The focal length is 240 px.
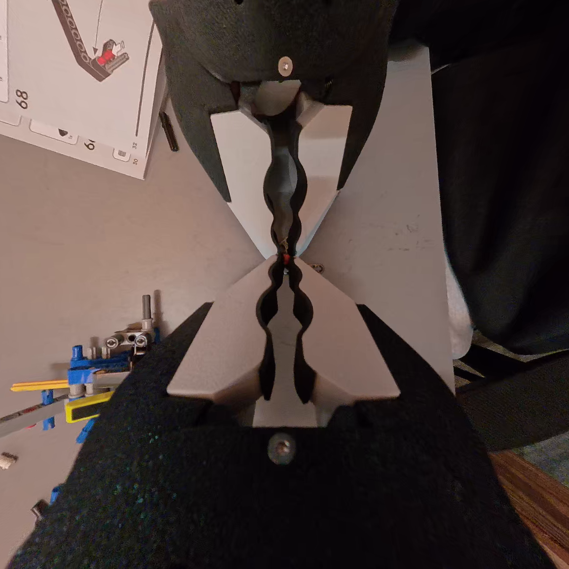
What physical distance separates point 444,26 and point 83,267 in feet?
1.038

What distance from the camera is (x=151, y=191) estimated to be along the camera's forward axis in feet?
0.544

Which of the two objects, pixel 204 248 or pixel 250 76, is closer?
pixel 250 76

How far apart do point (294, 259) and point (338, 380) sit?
7.4 cm

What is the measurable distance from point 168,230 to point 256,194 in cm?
7.9

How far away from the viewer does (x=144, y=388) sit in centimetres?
6.6

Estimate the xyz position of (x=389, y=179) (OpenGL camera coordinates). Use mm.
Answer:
(88, 88, -200)

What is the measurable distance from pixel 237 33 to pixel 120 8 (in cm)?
12.7

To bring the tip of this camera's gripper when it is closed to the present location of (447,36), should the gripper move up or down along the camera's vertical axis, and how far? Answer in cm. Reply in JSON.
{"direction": "up", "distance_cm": 18.6}

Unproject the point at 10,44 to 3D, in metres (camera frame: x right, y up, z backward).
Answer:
(-0.159, 0.139, -0.139)

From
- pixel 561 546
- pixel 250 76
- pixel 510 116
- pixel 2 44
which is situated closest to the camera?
pixel 250 76

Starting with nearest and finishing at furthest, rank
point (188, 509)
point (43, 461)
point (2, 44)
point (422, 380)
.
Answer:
point (188, 509) → point (422, 380) → point (2, 44) → point (43, 461)

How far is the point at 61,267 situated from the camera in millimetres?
158

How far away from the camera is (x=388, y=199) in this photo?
0.660 ft

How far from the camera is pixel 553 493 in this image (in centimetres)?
54.6

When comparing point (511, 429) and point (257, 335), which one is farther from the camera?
point (511, 429)

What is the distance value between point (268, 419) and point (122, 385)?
0.495 feet

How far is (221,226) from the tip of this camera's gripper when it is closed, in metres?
0.059

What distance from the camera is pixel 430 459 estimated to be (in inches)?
2.01

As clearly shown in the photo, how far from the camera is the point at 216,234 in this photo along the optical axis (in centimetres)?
17.6

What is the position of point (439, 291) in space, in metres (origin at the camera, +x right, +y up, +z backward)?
(0.140, -0.007, -0.215)

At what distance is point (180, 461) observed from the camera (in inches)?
1.88

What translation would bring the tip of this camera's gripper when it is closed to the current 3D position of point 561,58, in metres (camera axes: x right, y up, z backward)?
(0.205, 0.153, -0.024)

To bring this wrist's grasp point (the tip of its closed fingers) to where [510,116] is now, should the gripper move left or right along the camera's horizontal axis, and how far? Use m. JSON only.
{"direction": "right", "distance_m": 0.190}

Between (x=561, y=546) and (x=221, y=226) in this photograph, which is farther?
(x=561, y=546)

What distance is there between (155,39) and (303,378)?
21.8 centimetres

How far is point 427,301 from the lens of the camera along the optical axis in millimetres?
214
